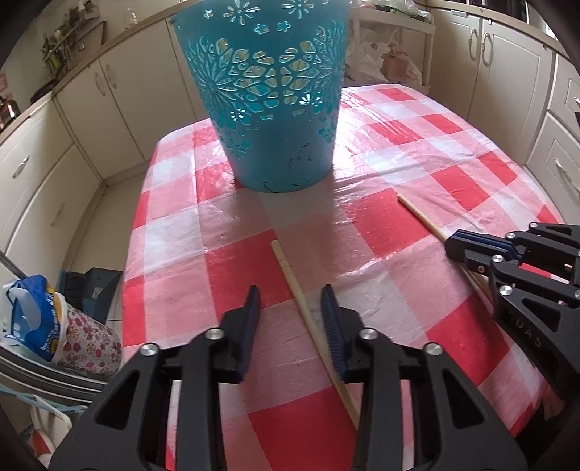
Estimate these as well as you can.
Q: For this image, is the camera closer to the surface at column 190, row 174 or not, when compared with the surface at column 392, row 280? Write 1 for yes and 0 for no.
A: 0
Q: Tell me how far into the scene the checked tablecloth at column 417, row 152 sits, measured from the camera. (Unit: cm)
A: about 20.9 centimeters
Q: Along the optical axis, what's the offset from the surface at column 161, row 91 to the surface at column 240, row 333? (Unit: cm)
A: about -63.4 centimeters
